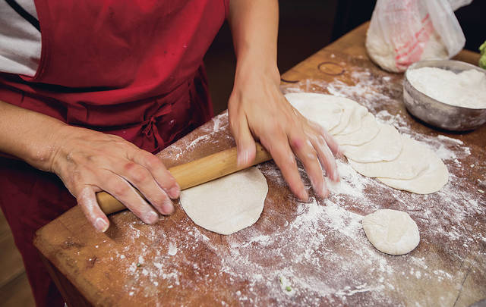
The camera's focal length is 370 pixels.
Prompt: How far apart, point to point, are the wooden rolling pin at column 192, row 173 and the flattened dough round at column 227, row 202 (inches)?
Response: My estimate is 2.4 inches.

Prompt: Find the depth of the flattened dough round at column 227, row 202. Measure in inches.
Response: Somewhere near 20.2 inches.

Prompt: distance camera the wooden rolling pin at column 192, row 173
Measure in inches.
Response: It's 19.9 inches away.

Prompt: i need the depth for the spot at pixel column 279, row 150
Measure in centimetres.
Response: The camera is 50.6 centimetres from the spot at pixel column 279, row 150.

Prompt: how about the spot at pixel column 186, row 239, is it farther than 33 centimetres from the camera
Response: Yes

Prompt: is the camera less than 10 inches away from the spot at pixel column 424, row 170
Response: No

